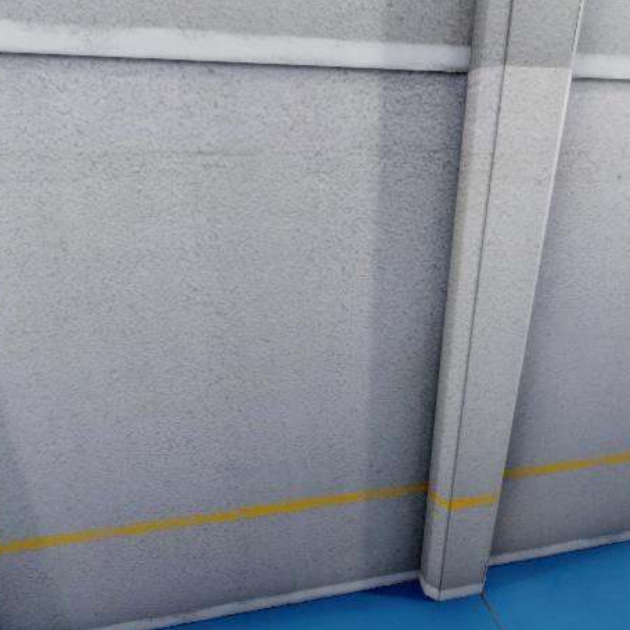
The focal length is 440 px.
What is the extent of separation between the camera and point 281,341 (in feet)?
9.56

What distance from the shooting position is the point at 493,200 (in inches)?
102

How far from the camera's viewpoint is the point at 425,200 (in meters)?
2.76

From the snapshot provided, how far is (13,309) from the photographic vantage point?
2592 mm

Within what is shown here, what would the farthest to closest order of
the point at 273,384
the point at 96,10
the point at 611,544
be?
1. the point at 611,544
2. the point at 273,384
3. the point at 96,10

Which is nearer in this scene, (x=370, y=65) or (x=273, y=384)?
(x=370, y=65)

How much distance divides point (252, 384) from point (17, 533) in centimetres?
190

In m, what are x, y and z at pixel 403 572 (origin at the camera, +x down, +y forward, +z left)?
(2.28, 3.82, -0.79)

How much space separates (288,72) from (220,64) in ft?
1.15

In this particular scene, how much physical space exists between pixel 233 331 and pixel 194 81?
1.41m

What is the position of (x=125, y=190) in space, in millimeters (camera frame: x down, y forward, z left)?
(-673, 2480, 1024)

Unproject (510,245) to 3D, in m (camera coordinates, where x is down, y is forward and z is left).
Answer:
(-0.42, 2.69, -1.21)

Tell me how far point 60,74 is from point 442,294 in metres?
2.47

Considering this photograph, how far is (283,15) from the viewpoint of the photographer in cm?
232

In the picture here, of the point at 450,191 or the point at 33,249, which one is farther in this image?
the point at 450,191

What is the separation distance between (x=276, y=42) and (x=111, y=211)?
4.13 feet

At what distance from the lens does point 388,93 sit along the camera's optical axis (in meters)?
2.52

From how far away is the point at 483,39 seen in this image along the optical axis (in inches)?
93.5

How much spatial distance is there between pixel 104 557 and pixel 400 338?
2.66 meters

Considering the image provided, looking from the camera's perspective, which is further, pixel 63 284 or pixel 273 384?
pixel 273 384

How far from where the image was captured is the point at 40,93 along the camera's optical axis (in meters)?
2.28

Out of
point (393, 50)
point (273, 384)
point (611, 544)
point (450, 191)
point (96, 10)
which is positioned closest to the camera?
point (96, 10)

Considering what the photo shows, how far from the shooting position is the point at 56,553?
317 centimetres
